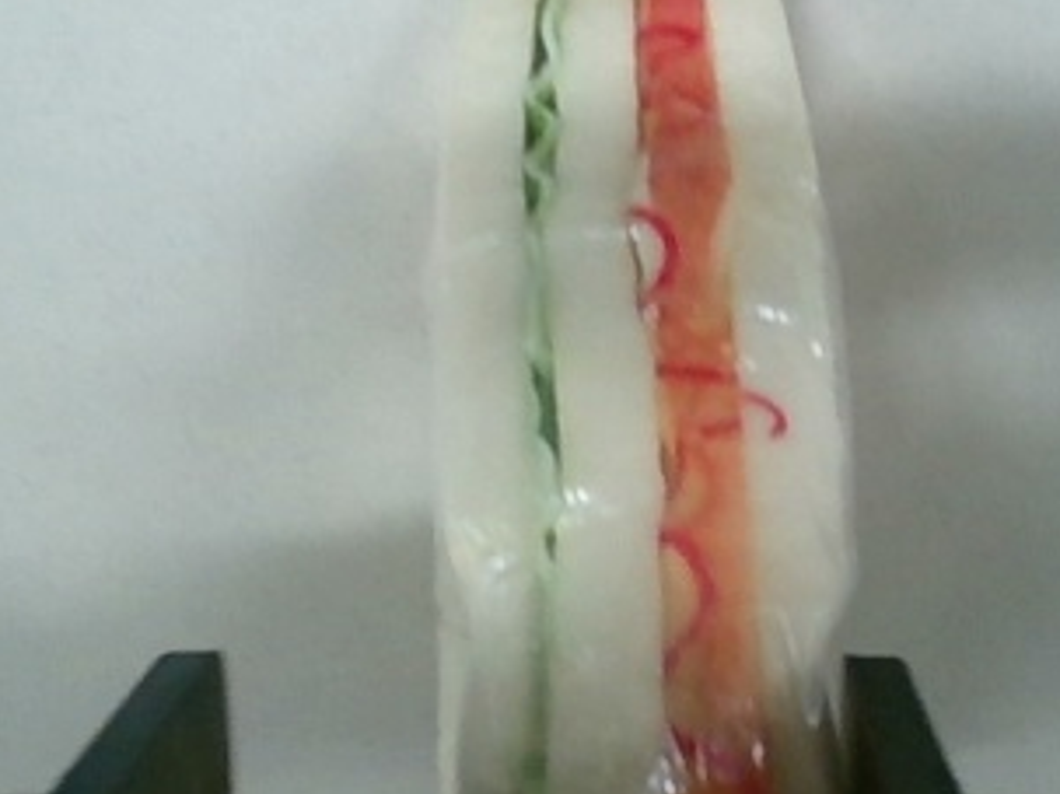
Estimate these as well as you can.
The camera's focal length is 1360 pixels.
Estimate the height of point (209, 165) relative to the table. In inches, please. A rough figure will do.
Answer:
It's 0 inches up.
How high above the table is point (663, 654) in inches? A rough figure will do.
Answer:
Its height is 4 inches.
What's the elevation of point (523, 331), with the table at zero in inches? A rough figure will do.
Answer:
Its height is 3 inches.
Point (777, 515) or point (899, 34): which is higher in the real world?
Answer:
Point (777, 515) is higher.
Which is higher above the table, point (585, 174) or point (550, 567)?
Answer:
It's point (550, 567).
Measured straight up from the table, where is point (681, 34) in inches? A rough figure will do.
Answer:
It's 2 inches up.
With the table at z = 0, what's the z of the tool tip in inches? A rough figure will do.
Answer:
The drop is 3 inches.
